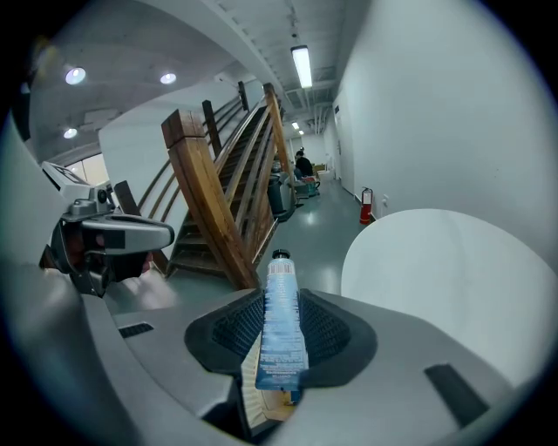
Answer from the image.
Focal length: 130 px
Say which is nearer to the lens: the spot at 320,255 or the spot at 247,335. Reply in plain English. Of the spot at 320,255 and the spot at 247,335, the lower depth value goes to the spot at 247,335.
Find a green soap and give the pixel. The camera can't see the green soap from here.
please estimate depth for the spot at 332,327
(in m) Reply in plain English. As far as I can tell, the spot at 332,327 is 0.06 m from the camera.
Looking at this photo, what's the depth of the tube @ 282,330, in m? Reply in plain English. Seen from the camera, the tube @ 282,330 lies at a depth of 0.09 m.
